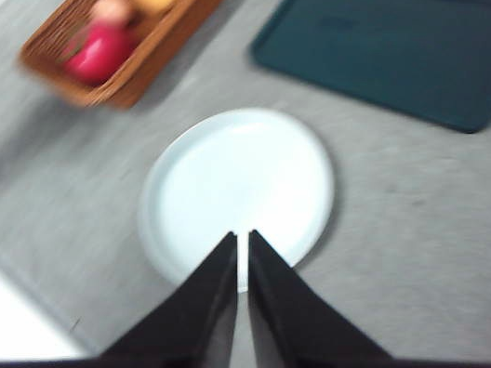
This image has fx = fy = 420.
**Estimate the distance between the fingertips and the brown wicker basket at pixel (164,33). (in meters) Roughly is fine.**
0.39 m

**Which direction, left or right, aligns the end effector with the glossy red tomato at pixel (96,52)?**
left

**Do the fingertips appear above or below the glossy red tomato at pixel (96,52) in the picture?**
below

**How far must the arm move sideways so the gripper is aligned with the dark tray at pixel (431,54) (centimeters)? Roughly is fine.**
right 19 cm

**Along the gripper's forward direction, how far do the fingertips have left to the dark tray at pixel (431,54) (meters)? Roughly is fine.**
0.31 m

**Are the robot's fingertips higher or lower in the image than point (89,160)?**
lower

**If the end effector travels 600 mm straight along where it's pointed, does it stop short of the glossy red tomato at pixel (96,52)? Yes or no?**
no

